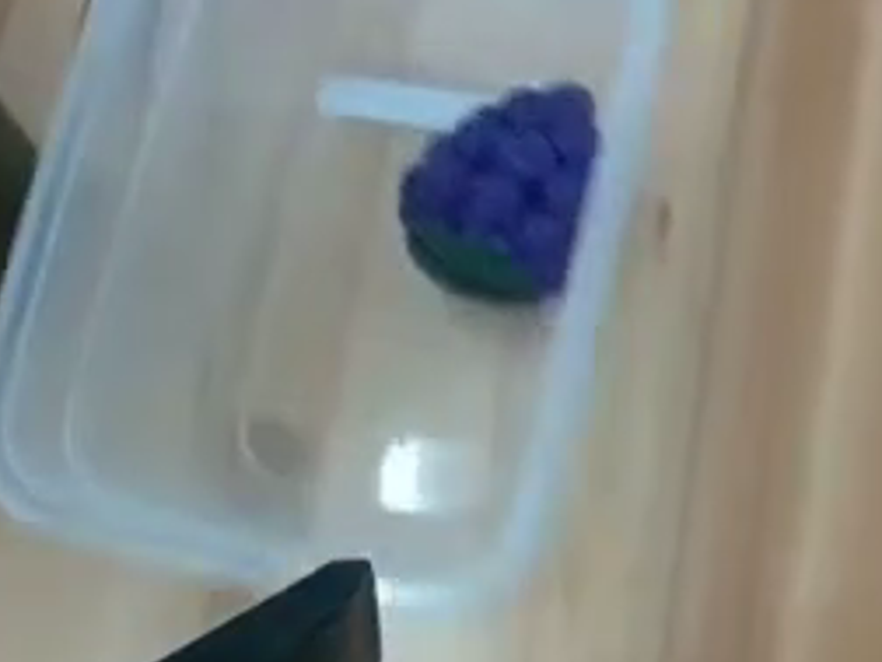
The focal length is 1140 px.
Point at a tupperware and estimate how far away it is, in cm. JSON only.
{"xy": [152, 292], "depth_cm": 32.3}
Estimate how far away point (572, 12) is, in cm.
33.1
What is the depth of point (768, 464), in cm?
30.5
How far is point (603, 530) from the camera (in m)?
0.304
